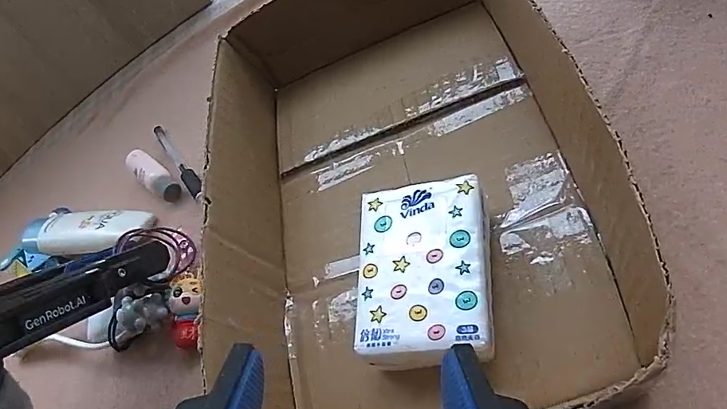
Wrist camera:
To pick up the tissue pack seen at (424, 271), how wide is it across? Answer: 5.4 cm
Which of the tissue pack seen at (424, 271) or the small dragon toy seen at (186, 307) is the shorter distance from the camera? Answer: The tissue pack
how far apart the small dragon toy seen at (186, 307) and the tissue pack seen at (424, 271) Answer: 15.5 cm
